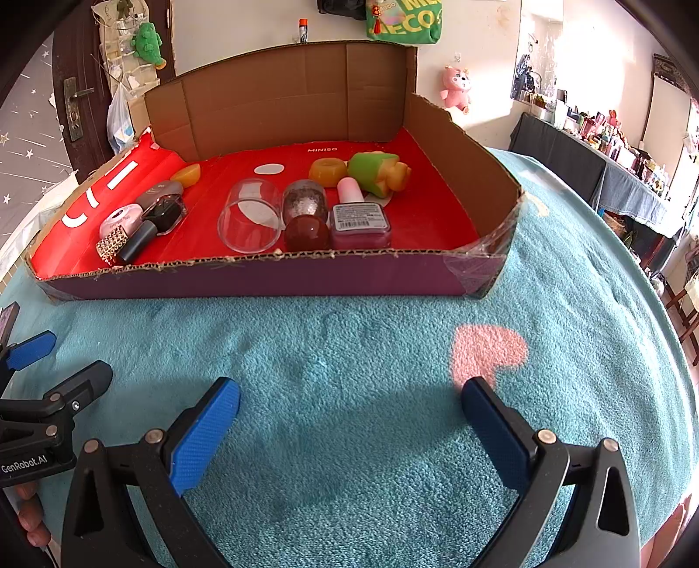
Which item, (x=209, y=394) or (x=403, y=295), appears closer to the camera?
(x=209, y=394)

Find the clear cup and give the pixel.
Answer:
(251, 216)

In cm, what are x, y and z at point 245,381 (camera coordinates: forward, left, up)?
(11.3, 4.8, -3.6)

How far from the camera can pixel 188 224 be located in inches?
7.29

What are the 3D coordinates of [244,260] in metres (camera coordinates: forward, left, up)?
(0.102, 0.043, 0.018)

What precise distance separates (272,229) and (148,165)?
0.256 m

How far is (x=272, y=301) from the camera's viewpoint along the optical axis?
0.141 meters

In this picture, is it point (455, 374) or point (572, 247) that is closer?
point (455, 374)

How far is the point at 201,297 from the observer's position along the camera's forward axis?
14.2cm

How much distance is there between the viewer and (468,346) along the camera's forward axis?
0.124 meters

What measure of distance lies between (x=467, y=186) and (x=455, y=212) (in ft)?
0.065

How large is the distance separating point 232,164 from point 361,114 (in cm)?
16.6

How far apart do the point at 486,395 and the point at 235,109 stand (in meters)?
0.377

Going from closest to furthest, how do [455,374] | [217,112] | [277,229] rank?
[455,374] → [277,229] → [217,112]

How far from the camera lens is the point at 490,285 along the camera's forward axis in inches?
5.08

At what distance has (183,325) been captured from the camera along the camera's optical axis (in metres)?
0.130

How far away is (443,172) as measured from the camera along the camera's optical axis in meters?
0.173

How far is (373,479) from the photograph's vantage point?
87 mm
